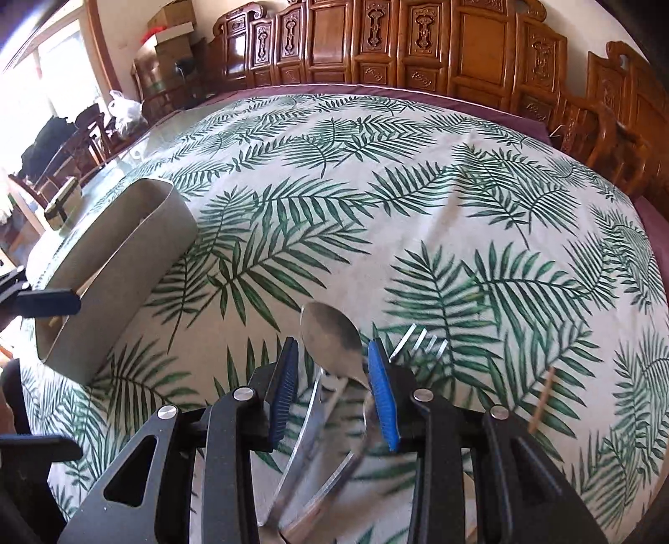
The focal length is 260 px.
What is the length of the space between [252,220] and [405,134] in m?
0.236

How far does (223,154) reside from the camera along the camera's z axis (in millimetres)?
325

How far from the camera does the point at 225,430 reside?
2.37 inches

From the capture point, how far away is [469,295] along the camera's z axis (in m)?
0.153

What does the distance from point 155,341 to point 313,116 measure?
394 millimetres

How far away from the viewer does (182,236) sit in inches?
7.85

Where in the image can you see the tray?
(126, 234)

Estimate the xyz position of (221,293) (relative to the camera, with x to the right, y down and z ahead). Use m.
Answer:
(-0.082, 0.008, 0.177)

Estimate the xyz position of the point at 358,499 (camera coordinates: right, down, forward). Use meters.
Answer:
(0.013, 0.109, 0.095)

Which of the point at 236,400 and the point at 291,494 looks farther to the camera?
the point at 291,494

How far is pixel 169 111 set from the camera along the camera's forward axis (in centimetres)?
118.9

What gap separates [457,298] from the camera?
152 millimetres

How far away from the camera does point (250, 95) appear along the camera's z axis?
1036mm

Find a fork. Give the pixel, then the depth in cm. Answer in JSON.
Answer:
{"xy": [422, 339], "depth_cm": 14.1}

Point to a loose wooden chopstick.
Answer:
[544,398]

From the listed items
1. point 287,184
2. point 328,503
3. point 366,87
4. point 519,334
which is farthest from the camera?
point 366,87

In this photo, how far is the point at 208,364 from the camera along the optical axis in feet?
0.480

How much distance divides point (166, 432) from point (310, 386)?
0.287 feet

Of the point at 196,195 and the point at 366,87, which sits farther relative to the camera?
the point at 366,87

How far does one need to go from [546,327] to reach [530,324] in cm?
1.6

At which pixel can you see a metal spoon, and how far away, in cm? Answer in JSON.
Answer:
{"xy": [330, 331], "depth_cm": 13.5}

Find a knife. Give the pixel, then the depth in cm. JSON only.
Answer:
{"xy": [310, 423], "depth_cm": 12.2}
